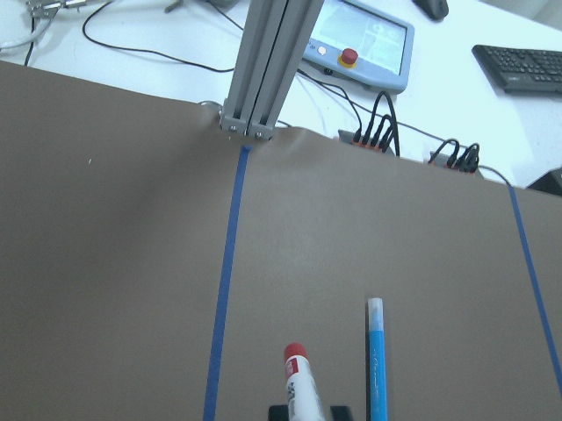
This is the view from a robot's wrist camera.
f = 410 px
Point (2, 398) has a depth from the camera of 12.4 inches.
Comparing point (493, 43) and point (152, 392), the smaller distance from the camera belongs to point (152, 392).
The distance from point (493, 43) to point (71, 233) is 41.1 inches.
